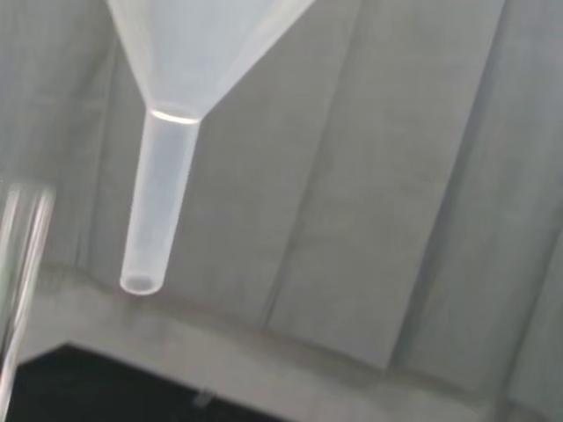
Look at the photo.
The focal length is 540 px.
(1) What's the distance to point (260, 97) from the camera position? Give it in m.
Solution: Estimated at 0.973 m.
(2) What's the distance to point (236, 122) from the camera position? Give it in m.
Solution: Estimated at 0.990 m.
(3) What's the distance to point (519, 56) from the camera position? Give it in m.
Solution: Estimated at 0.874 m.
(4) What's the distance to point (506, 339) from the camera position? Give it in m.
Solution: Estimated at 0.954 m.
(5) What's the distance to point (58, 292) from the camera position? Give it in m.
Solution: Estimated at 1.193 m.
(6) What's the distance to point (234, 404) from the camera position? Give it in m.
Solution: Estimated at 0.681 m.
